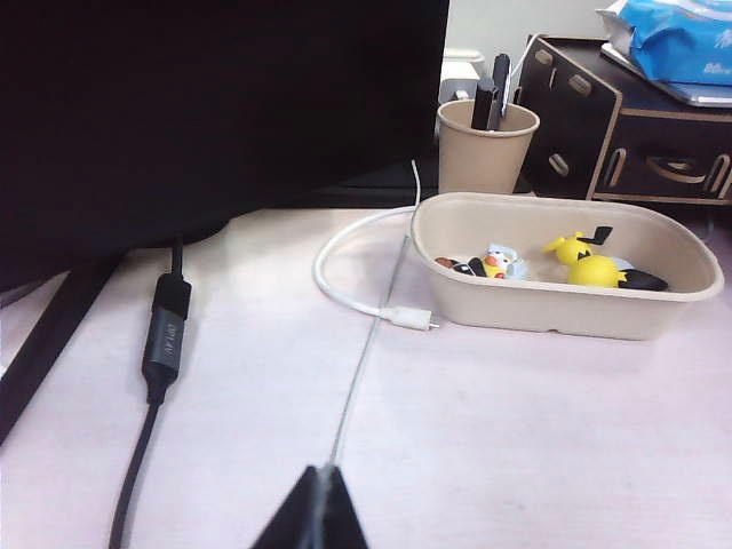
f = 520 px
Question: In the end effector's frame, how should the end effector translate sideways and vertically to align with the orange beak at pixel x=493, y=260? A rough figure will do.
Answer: right by 0.08 m; down by 0.08 m

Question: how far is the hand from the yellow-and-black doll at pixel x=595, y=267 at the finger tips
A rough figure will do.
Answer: approx. 0.30 m

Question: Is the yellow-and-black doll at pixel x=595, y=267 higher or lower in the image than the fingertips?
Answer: higher

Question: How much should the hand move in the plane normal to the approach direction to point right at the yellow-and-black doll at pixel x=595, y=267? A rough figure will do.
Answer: right by 0.15 m; down by 0.08 m

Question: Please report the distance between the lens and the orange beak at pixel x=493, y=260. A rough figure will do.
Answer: approx. 0.34 m

